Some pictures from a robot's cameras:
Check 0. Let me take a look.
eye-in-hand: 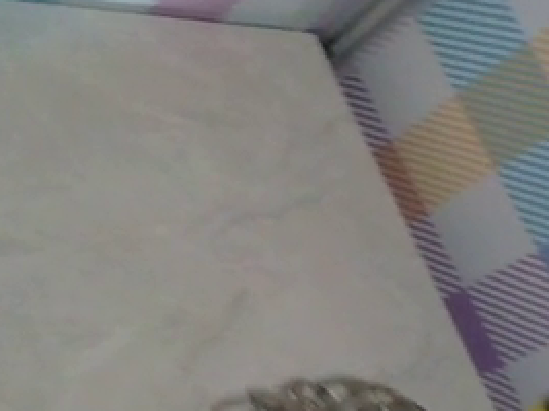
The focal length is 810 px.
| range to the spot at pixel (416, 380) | 67.3 cm. |
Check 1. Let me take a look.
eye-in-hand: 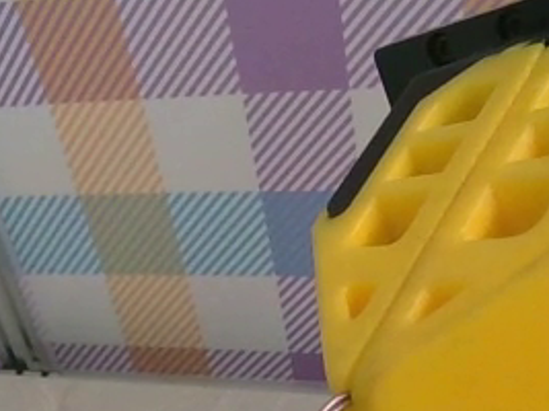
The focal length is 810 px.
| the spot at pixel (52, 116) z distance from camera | 71.6 cm. |
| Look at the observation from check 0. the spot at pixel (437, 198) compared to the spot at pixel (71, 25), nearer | The spot at pixel (71, 25). |
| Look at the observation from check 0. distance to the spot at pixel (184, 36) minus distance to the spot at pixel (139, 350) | 18.9 cm. |
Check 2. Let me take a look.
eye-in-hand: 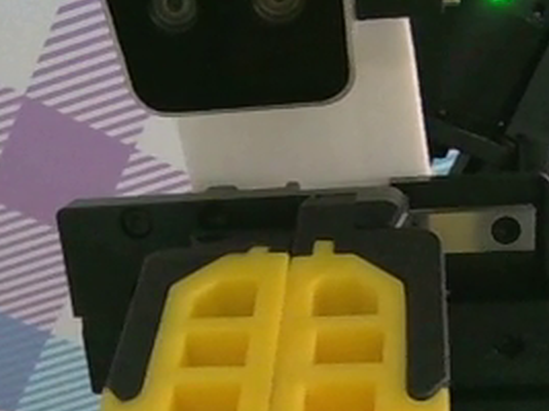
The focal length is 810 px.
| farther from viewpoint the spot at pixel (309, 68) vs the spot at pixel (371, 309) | The spot at pixel (309, 68). |
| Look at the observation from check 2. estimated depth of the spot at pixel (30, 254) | 65.0 cm. |
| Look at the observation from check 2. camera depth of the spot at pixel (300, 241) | 14.5 cm. |
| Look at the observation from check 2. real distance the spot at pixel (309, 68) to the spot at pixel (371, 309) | 4.7 cm. |
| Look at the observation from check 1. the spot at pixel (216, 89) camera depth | 66.5 cm. |
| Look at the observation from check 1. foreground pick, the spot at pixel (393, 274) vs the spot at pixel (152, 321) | The spot at pixel (393, 274). |
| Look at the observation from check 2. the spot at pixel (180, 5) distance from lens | 14.3 cm. |
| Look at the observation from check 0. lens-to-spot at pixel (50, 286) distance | 49.1 cm. |
